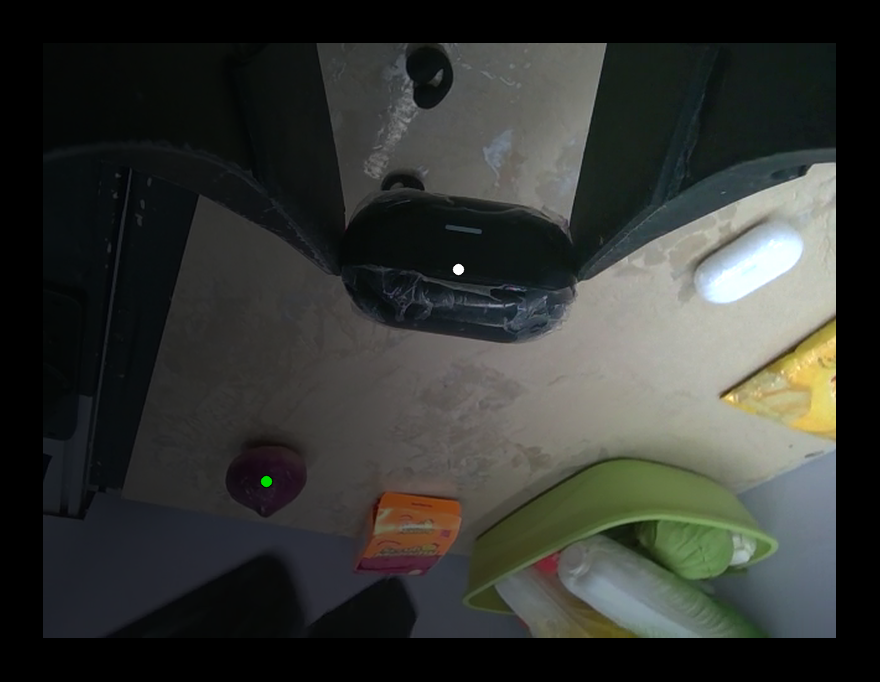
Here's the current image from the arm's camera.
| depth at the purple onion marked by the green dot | 18 in. |
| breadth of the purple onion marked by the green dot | 3 in. |
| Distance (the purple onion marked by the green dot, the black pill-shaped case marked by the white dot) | 15 in. |
